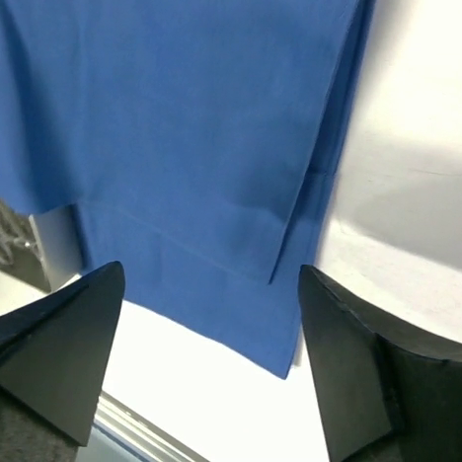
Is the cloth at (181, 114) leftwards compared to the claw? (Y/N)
Y
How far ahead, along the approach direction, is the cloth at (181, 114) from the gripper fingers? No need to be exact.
Still 3 inches.
